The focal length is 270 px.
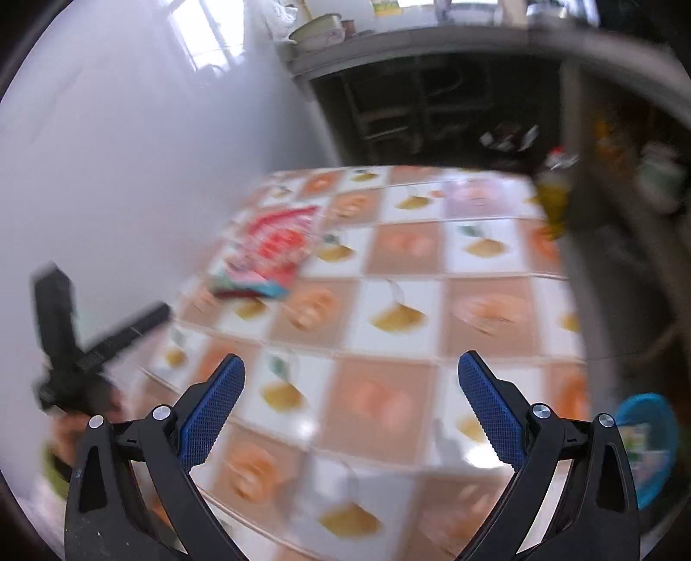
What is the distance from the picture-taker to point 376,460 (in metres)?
0.17

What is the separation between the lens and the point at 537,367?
17.2 centimetres

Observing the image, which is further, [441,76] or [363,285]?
[441,76]

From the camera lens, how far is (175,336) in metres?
0.32

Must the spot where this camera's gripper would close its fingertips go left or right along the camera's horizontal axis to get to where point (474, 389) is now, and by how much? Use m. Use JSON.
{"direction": "right", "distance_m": 0.047}

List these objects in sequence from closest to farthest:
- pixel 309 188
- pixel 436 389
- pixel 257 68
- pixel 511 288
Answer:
pixel 436 389 → pixel 511 288 → pixel 309 188 → pixel 257 68

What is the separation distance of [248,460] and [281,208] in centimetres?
42.3

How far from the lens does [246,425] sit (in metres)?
0.21

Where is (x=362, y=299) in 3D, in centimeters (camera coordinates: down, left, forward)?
(1.6, -1.0, 28.0)

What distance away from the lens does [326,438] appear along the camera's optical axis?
19.2cm

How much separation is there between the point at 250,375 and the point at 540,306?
0.982 feet

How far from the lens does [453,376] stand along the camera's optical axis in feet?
0.65

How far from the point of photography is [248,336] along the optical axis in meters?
0.29

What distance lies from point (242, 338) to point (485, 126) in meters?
1.37

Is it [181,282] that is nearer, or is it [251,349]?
[251,349]

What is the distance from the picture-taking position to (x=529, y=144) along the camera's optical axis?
0.82 metres

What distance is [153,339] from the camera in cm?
32.5

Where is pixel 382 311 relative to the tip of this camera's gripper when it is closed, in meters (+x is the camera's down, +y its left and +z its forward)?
(-0.009, -0.028, 0.133)

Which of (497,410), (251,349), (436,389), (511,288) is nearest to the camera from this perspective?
(497,410)

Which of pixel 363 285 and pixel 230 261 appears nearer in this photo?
pixel 363 285

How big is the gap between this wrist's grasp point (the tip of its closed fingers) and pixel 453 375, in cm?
11.2

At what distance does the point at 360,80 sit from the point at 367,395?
150.5cm

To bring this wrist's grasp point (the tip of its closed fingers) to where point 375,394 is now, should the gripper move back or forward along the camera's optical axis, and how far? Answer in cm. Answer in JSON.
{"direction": "forward", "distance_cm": 7.8}

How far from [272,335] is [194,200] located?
39.6cm

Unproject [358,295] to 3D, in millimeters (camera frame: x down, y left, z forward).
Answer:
(12, -5, 285)

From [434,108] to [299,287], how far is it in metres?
1.25

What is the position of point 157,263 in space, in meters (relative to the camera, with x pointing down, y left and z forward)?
(-0.039, 0.364, 0.396)
